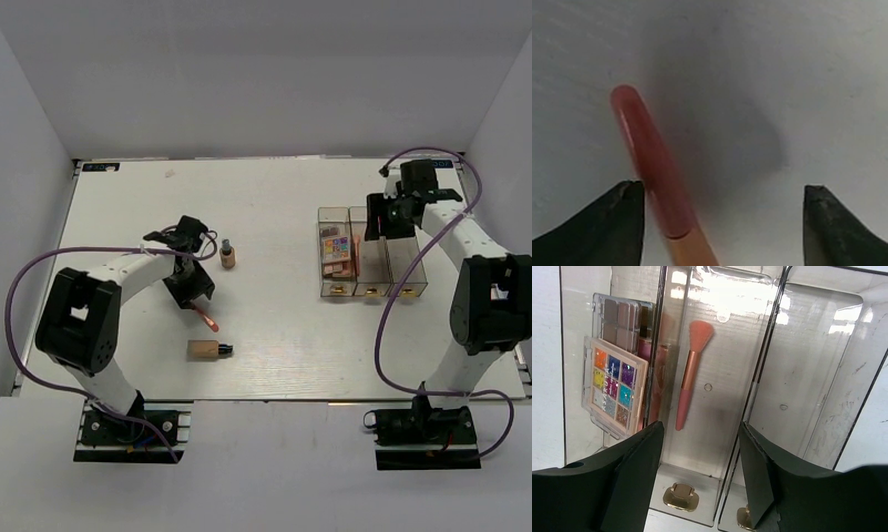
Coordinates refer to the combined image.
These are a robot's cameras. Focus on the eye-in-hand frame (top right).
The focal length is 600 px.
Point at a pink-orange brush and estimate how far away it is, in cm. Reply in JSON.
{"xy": [666, 199], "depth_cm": 16.5}
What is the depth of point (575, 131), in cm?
15.2
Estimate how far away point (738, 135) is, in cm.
15.9
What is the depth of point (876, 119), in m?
0.160
